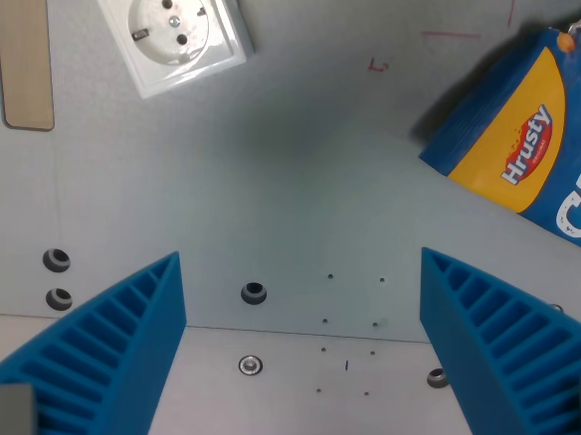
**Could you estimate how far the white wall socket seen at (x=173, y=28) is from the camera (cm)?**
approx. 33.6 cm

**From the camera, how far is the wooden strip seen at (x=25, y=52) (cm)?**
approx. 36.6 cm

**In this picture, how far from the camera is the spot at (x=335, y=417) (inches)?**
approx. 19.1 in

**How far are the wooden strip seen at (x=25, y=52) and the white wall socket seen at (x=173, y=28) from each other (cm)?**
approx. 9.9 cm

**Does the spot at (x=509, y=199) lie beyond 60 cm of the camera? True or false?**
false

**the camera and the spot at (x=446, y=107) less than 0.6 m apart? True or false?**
true

